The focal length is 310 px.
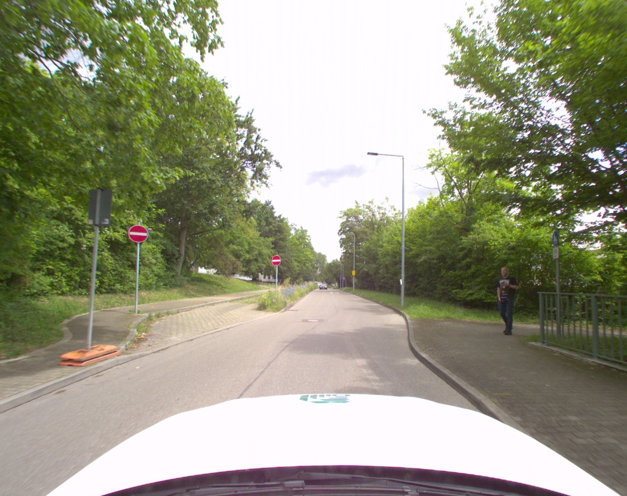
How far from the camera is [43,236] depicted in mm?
7140

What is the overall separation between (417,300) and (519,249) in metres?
7.40

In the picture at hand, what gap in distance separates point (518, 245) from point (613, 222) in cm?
615

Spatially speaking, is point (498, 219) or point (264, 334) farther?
point (498, 219)

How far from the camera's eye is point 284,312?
14.7 metres

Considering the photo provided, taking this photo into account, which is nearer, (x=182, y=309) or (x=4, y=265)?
(x=4, y=265)

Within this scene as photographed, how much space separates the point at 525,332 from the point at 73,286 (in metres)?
15.7

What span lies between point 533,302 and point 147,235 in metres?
15.1

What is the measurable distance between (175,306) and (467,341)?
12257 mm

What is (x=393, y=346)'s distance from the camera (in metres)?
6.90

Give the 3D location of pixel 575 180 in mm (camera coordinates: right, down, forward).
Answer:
(5498, -1367, 6541)

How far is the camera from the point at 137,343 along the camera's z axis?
23.1 feet

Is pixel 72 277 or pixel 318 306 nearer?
pixel 72 277

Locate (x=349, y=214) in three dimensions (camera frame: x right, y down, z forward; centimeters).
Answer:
(527, -472, 4595)

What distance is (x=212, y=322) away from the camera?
10.5 meters

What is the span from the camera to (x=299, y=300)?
23408 millimetres

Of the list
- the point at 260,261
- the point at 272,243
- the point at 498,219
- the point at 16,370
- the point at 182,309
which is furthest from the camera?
the point at 272,243

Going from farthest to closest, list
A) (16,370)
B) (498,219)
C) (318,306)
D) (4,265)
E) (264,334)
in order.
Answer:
(318,306) > (498,219) > (264,334) > (4,265) > (16,370)

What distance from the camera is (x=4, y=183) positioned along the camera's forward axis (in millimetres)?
5977

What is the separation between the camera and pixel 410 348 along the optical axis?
6.51 metres

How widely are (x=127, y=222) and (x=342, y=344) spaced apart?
1173cm

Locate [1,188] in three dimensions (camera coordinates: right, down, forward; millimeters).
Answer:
(-5976, -1102, 6250)

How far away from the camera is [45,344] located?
6166mm
